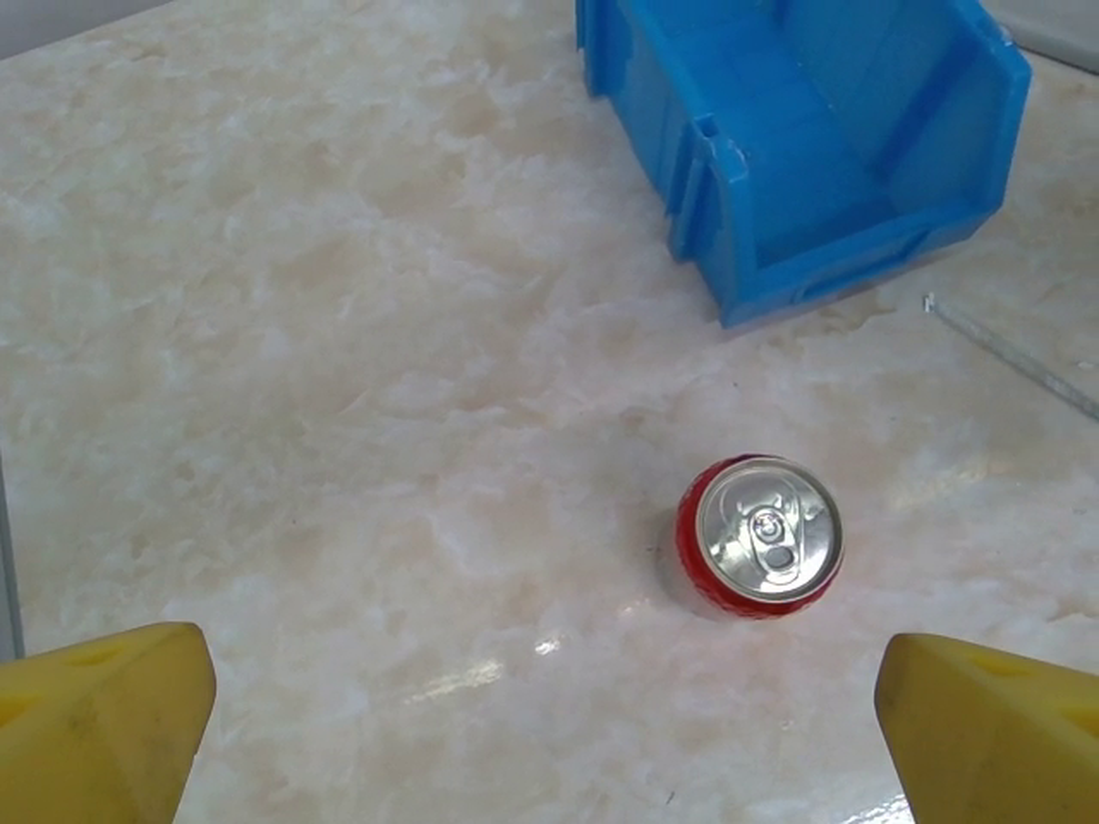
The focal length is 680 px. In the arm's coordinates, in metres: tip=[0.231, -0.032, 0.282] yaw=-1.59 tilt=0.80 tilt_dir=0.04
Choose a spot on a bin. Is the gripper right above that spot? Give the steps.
Bin: at (807, 138)
Going straight down, the gripper lands at: (570, 659)
Offset right in the picture ~ 0.156 m
Offset up in the picture ~ 0.317 m
Picture right, in the arm's axes = (cos(yaw), sin(yaw)) = (cos(-1.59), sin(-1.59)) = (-0.019, -1.000)
Picture up, in the arm's axes = (-sin(yaw), cos(yaw)) = (1.000, -0.019)
Move = offset right * picture right + offset up * picture up = 0.156 * (-0.019, -1.000) + 0.317 * (1.000, -0.019) = (0.314, -0.162) m
New position = tip + move = (0.231, -0.032) + (0.314, -0.162) = (0.545, -0.194) m
Distance to move = sqrt(0.314**2 + (-0.162)**2) = 0.353 m
Lined up (within 0.02 m)? 0.353 >= 0.02, so no
